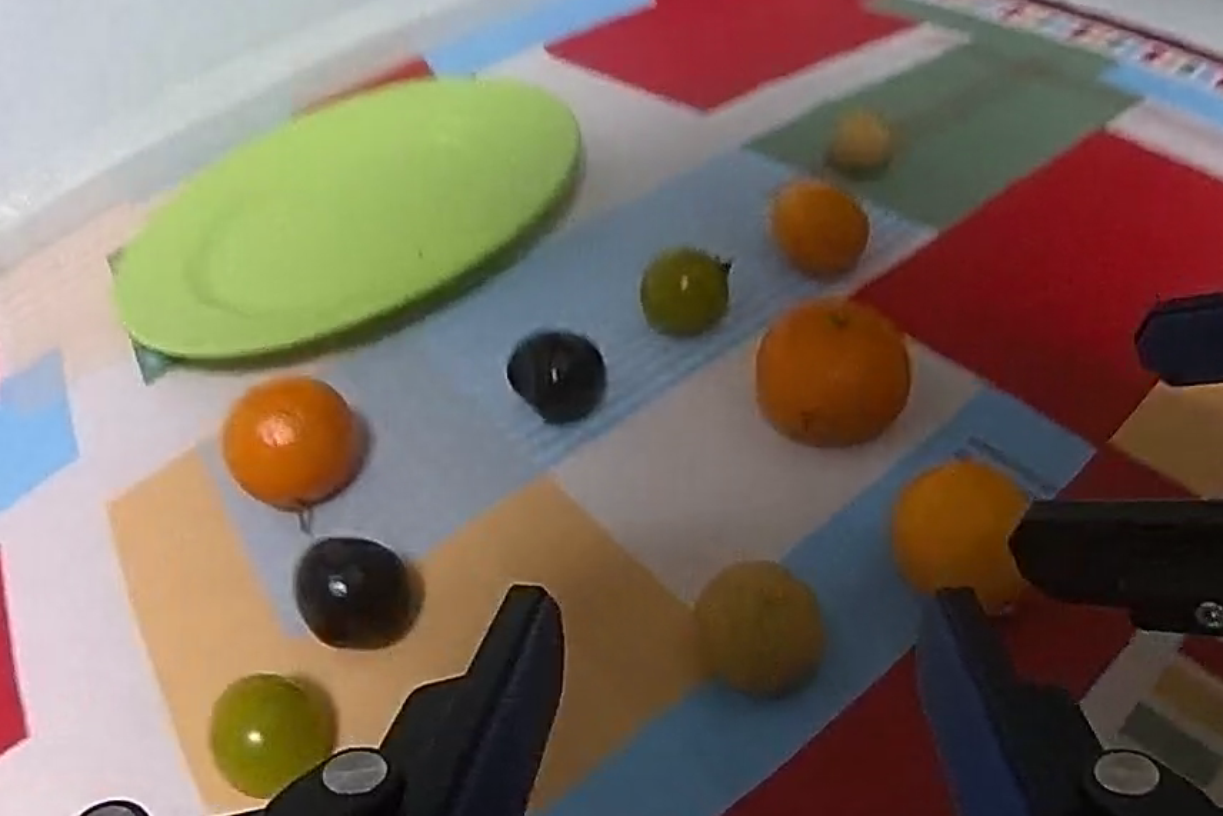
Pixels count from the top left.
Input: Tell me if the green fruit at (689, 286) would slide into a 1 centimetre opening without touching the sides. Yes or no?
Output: No
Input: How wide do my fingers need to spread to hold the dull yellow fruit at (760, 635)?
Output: About 2.6 centimetres across.
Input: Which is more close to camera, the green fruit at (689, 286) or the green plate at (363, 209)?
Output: The green fruit is nearer the lens.
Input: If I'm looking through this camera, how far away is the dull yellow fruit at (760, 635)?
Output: Somewhere near 17.3 centimetres.
